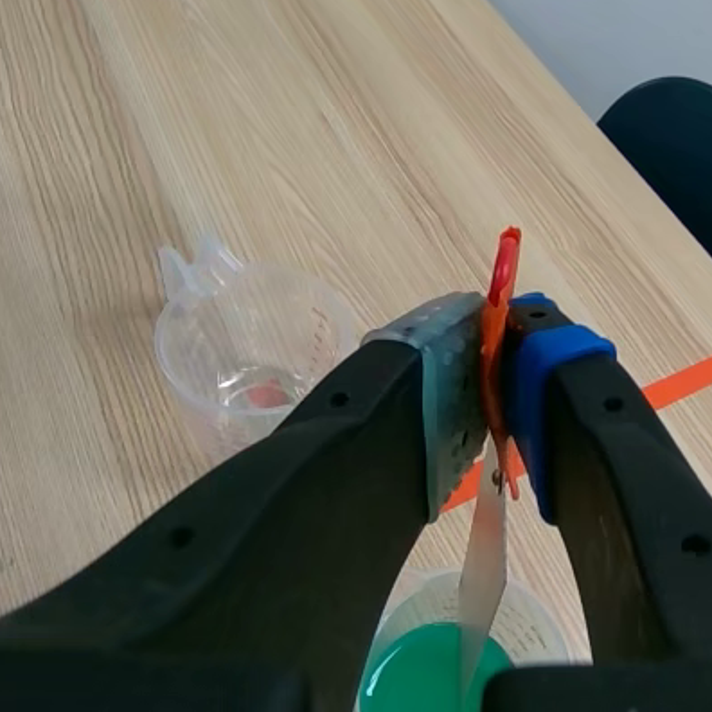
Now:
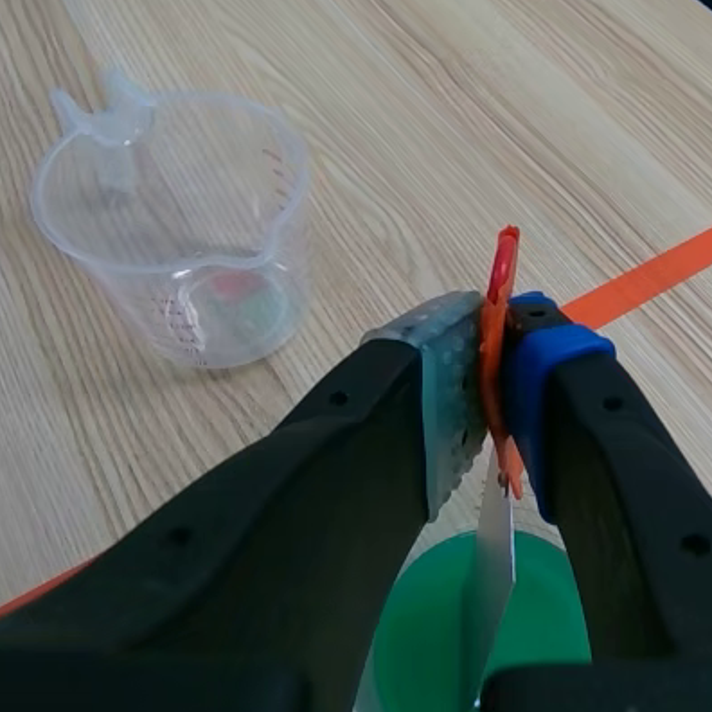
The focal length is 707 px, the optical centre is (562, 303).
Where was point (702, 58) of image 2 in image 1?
[646, 241]
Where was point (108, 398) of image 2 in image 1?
[160, 482]
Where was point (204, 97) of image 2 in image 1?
[278, 269]
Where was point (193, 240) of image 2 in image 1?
[233, 355]
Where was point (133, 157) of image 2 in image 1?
[215, 303]
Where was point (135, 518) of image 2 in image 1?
hidden
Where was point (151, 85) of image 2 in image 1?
[206, 210]
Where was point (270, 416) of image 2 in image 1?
hidden
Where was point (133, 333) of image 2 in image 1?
[182, 429]
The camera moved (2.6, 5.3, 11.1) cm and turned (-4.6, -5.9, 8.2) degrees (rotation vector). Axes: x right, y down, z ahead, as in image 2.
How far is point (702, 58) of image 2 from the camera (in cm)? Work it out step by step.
Match in image 1: (646, 241)
Lens distortion: small
Without the rotation = (646, 241) rotated by (4.6, 5.9, -8.2) degrees = (708, 165)
Disparity in y = 165 - 58 = 107 px
Pixels from centre = 165 - 303 = -138 px
Depth = (focal length · move down - pixels from centre · move ahead) / disparity = (707 · 5.3 - (-138) · 11.1) / 107 = (3747.1 - (-1531.8)) / 107 = 5278.9 / 107 = 49.3 cm
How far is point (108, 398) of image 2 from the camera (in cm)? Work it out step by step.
Match in image 1: (160, 482)
Lens distortion: too large to triangulate
Depth ≈ 29.0 cm
